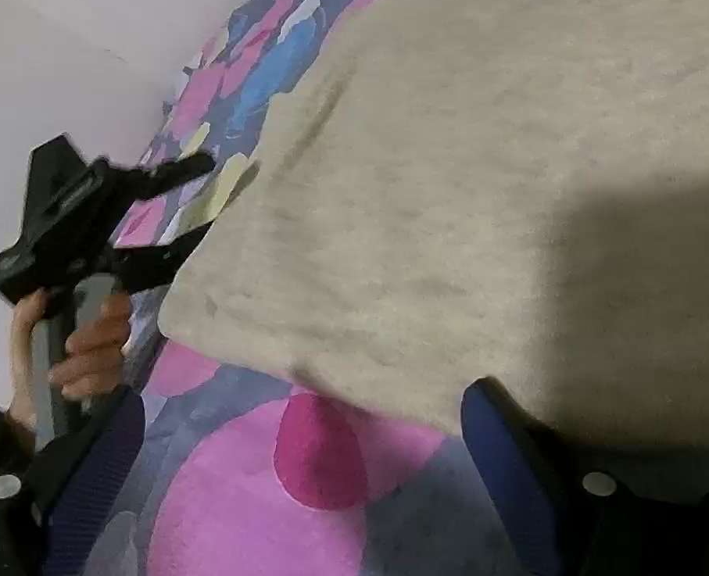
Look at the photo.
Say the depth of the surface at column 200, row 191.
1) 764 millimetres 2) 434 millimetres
2
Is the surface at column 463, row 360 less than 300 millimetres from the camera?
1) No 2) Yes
2
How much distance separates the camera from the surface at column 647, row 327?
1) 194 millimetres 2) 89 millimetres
2
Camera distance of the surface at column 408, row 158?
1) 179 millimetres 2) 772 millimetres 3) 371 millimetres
1
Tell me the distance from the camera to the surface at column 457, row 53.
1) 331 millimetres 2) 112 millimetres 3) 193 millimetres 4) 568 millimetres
3
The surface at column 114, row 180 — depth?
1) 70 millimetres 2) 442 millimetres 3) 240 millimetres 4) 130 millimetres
3
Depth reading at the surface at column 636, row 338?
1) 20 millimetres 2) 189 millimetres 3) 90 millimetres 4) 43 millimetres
3
